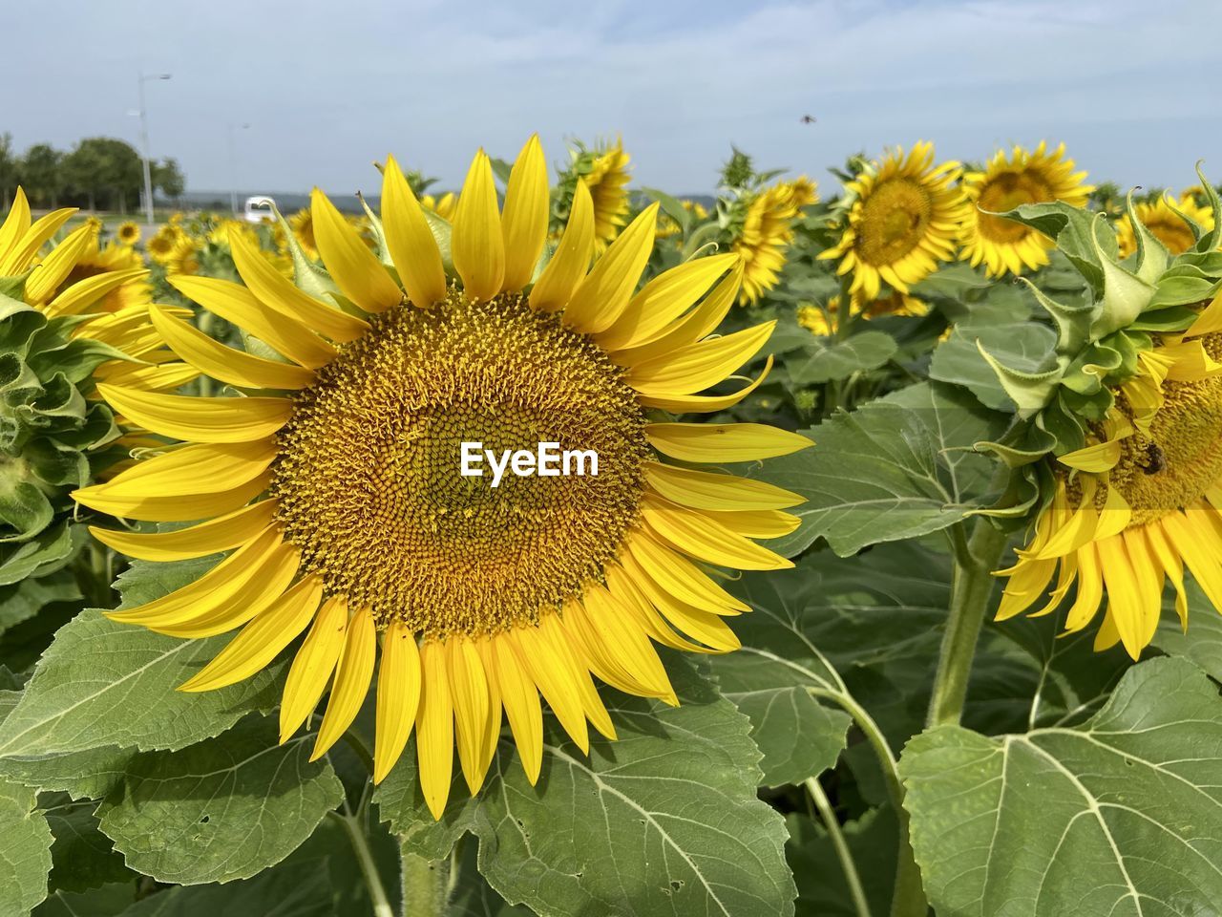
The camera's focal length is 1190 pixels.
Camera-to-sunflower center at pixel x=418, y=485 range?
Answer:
About 44.4 centimetres
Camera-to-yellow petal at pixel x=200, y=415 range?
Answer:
About 39.7 centimetres
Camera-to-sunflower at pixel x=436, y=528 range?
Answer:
About 44.9 centimetres
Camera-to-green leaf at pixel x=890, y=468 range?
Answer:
About 57.1 centimetres
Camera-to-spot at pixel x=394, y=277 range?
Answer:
About 41.3 centimetres
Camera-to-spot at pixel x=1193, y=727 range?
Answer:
About 50.7 centimetres
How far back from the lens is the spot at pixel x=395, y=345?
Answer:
About 42.7 centimetres
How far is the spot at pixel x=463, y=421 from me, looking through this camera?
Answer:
About 44.6 centimetres
